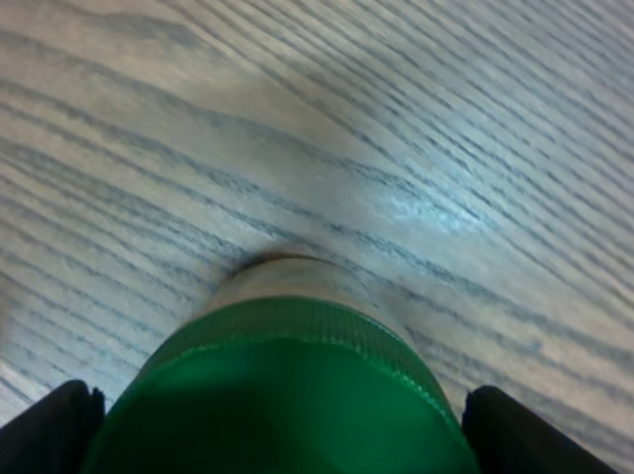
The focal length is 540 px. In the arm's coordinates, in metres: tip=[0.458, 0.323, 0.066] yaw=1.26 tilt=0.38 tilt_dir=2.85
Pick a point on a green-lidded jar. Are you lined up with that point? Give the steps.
Green-lidded jar: pixel (284, 415)
Going straight down, the gripper lands at: (294, 412)
Gap right in the picture ≈ -0.001 m
Gap up in the picture ≈ 0.007 m
Picture right, in the arm's axes = (cos(yaw), sin(yaw)) = (cos(1.26), sin(1.26)) = (0.306, 0.952)
Picture up, in the arm's axes = (-sin(yaw), cos(yaw)) = (-0.952, 0.306)
Move = gap right · picture right + gap up · picture up = -0.001 · (0.306, 0.952) + 0.007 · (-0.952, 0.306) = (-0.007, 0.001) m
New position = tip + move = (0.458, 0.323) + (-0.007, 0.001) = (0.451, 0.324) m
Length of the move = √((-0.007)² + 0.001²) = 0.007 m
Lined up (within 0.02 m)? 0.007 < 0.02, so yes
